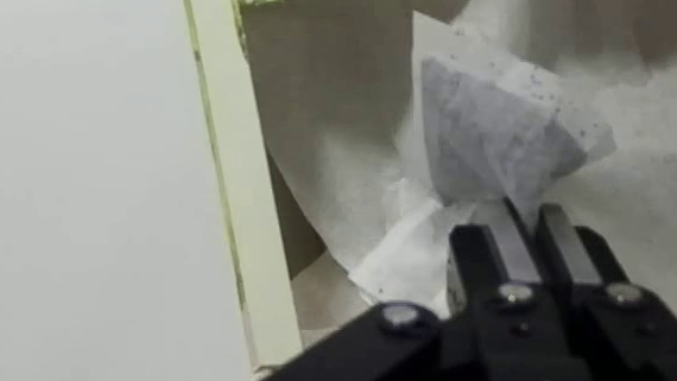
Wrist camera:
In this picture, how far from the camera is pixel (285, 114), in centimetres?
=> 25.4 cm
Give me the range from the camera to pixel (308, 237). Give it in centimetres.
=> 27.6 cm
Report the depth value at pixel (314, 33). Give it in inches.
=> 10.6 in
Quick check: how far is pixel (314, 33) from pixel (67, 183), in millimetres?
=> 186 mm
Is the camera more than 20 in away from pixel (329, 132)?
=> no
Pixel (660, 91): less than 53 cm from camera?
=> yes
